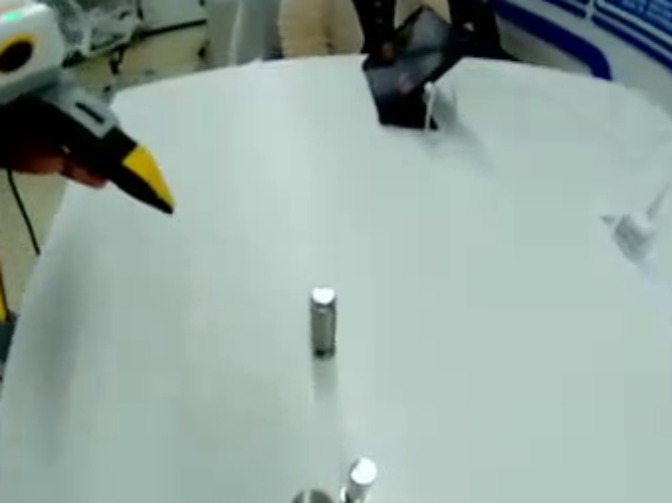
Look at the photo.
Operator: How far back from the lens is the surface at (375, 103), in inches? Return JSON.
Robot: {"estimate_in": 21}
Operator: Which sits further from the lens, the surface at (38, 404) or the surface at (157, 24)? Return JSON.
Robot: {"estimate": "surface at (157, 24)"}
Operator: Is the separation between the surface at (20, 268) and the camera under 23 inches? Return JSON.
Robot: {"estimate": false}
